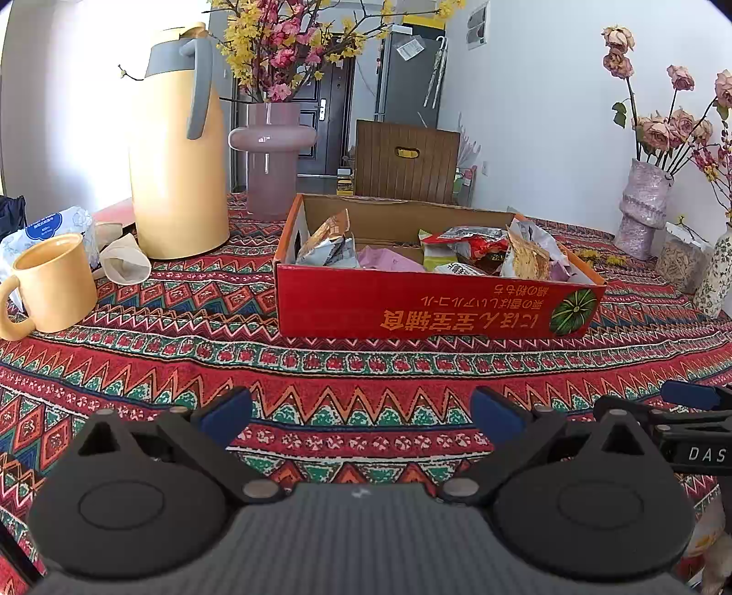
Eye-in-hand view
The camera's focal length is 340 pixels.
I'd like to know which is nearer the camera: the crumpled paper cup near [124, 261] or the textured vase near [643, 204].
The crumpled paper cup.
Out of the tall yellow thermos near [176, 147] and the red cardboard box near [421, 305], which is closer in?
The red cardboard box.
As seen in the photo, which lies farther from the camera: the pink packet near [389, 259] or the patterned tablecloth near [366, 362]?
The pink packet.
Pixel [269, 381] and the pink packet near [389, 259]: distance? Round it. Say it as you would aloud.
Six inches.
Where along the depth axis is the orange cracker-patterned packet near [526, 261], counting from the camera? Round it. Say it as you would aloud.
Eleven inches.
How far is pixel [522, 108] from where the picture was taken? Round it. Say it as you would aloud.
Fifty-four inches.
